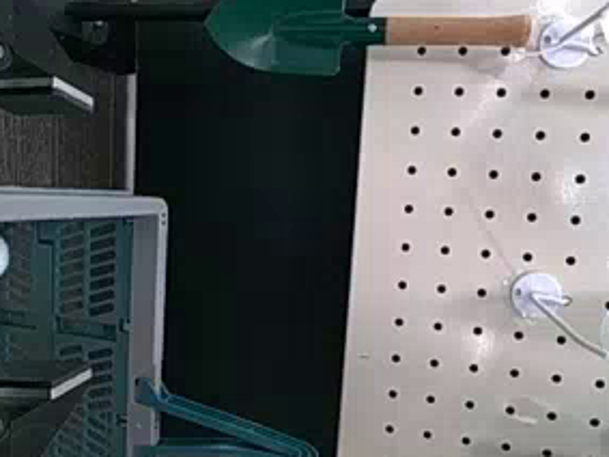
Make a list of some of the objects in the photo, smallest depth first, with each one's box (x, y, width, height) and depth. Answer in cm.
1. yellow tool handle: [385, 15, 147, 32], 29.4 cm
2. white adhesive hook: [510, 272, 97, 88], 32.5 cm

